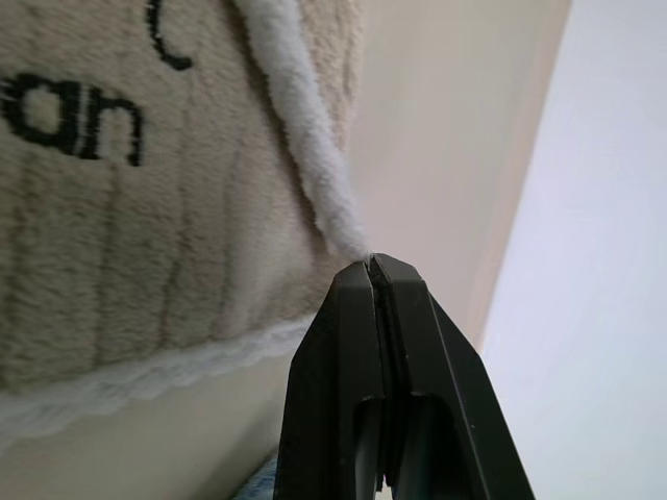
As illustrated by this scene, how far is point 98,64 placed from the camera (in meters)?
0.061

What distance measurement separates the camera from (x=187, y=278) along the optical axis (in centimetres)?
7.7

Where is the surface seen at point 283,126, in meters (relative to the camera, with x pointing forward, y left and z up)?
(0.085, 0.009, 0.025)

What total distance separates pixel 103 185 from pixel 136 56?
0.82 inches

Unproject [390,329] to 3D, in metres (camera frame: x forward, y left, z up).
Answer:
(0.067, -0.010, -0.013)

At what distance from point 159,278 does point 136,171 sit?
0.019 m

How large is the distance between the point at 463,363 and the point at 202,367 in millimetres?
51

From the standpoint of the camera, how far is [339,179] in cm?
9.1

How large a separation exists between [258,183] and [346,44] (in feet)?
0.129

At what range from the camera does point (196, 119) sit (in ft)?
0.238

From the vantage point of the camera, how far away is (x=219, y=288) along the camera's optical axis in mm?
83

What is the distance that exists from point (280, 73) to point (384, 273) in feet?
0.144

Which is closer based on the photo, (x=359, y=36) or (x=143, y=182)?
(x=143, y=182)

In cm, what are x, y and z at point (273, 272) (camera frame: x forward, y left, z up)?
(9.4, 1.3, -0.5)

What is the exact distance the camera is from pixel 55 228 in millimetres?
60

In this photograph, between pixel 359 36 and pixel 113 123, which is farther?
pixel 359 36

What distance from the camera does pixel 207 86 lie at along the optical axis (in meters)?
0.073

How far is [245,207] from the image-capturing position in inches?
3.30

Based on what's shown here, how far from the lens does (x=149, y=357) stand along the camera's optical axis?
7.5 cm
